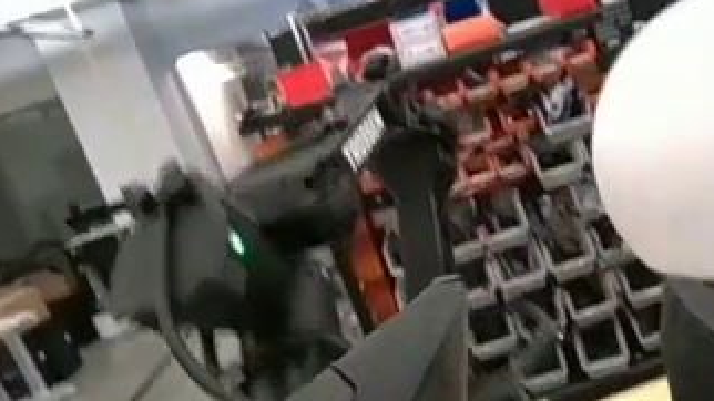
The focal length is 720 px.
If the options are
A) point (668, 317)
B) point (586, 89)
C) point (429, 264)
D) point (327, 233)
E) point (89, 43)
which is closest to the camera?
point (668, 317)

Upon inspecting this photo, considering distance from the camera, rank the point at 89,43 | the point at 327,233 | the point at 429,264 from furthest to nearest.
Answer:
the point at 89,43
the point at 429,264
the point at 327,233

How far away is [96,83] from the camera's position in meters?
5.34

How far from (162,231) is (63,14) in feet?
17.91

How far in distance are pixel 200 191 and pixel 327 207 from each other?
3.16 inches

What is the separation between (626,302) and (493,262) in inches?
17.31

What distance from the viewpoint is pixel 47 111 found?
536.2cm

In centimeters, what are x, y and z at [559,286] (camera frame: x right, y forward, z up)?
(63.2, 216.9, -27.0)

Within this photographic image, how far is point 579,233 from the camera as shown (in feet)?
7.07

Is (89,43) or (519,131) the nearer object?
(519,131)

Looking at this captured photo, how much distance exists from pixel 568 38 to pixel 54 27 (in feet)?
14.00

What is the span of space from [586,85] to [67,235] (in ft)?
14.23

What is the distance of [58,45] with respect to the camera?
5345 millimetres

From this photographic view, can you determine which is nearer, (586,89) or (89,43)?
(586,89)

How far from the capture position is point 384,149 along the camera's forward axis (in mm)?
685

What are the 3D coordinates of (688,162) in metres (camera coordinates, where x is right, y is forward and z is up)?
(0.179, 0.364, 0.020)

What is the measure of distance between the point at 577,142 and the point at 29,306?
3795 millimetres

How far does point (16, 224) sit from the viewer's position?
545.2 centimetres

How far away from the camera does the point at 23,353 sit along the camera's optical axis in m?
4.56

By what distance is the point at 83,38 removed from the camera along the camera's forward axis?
17.487 feet

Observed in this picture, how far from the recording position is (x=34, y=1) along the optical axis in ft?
17.02

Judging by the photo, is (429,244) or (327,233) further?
(429,244)

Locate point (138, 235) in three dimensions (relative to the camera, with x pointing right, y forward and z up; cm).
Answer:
(-10.8, 39.4, -1.8)
